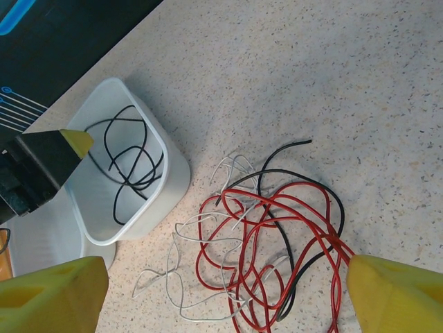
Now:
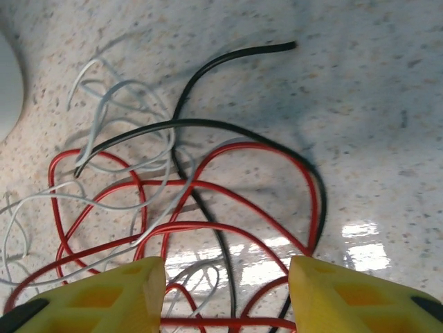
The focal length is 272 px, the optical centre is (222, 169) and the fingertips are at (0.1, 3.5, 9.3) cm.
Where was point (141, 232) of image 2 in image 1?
[243, 237]
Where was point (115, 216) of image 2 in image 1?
[230, 231]
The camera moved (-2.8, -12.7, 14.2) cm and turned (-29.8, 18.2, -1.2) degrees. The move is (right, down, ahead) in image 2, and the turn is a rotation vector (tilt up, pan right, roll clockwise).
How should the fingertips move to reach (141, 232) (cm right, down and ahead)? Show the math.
In image 1: (243, 237)
Lens distortion: small
With the camera's turn undone = (243, 237) rotated by (29.8, -18.2, 1.2) degrees = (153, 90)
Parallax in y = 90 - 232 = -142 px
Pixels from centre = 90 - 169 = -79 px
Depth = (focal length × move down - pixels from centre × move ahead) / parallax = (272 × (-12.7) - (-79) × 14.2) / (-142) = (-3454.4 - (-1121.8)) / (-142) = -2332.6 / (-142) = 16.4 cm
Right of the camera = (x - centre x) × depth / focal length = (141 - 222) × 16.4 / 272 = -4.9 cm
Down from the camera = (y - centre y) × depth / focal length = (232 - 169) × 16.4 / 272 = 3.8 cm
Offset = (right, down, depth) - fingertips = (-4.9, 3.8, 16.4) - (0.1, 3.5, 9.3) = (-5.0, 0.3, 7.1) cm
Between the fingers? no
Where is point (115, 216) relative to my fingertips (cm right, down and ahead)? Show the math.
In image 1: (230, 231)
Lens distortion: small
With the camera's turn undone = (230, 231) rotated by (29.8, -18.2, 1.2) degrees = (139, 83)
Parallax in y = 83 - 216 = -133 px
Pixels from centre = 83 - 169 = -86 px
Depth = (focal length × move down - pixels from centre × move ahead) / parallax = (272 × (-12.7) - (-86) × 14.2) / (-133) = (-3454.4 - (-1221.2)) / (-133) = -2233.2 / (-133) = 16.8 cm
Right of the camera = (x - centre x) × depth / focal length = (115 - 222) × 16.8 / 272 = -6.6 cm
Down from the camera = (y - centre y) × depth / focal length = (216 - 169) × 16.8 / 272 = 2.9 cm
Offset = (right, down, depth) - fingertips = (-6.6, 2.9, 16.8) - (0.1, 3.5, 9.3) = (-6.7, -0.6, 7.5) cm
Between the fingers? no
